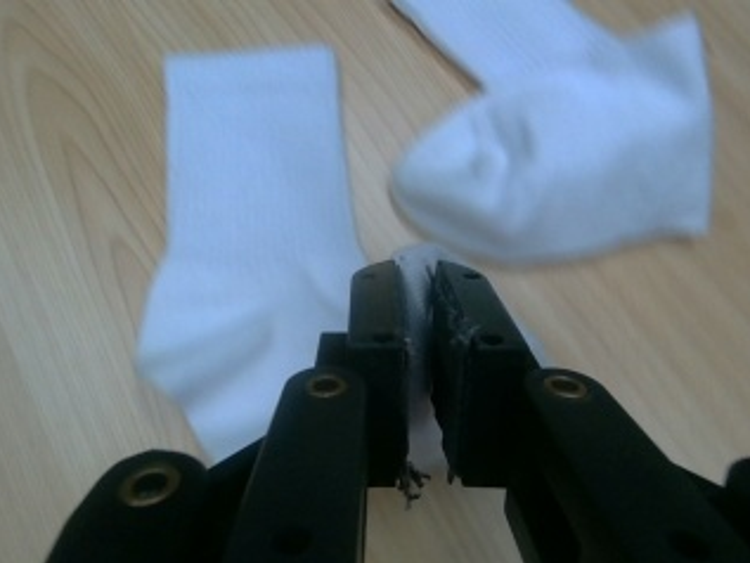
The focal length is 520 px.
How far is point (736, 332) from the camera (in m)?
0.204
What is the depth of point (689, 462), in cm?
18.6
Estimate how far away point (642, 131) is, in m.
0.212
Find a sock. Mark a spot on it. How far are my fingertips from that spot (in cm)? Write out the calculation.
Where the fingertips would meet: at (404, 313), depth ≈ 11.2 cm
Sock: at (557, 171), depth ≈ 20.5 cm
Forward = object depth − fingertip depth = 20.5 − 11.2 = 9.3 cm
Right of the fingertips ≈ 6.9 cm
Down from the fingertips ≈ -5.1 cm
Distance = √(forward² + right² + down²) = √(9.3² + 6.9² + (-5.1)²) = 12.7 cm
